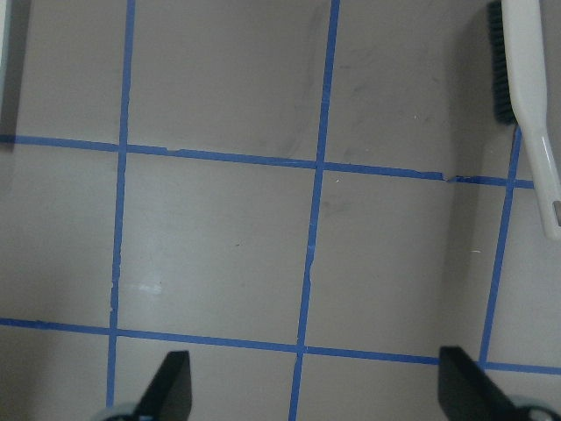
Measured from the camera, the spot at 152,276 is 520 mm away.
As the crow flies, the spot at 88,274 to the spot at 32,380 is 167 mm.
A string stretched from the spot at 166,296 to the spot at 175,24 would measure 336 mm.
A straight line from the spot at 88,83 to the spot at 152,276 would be 250 mm long.
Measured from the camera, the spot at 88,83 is 492 mm away.
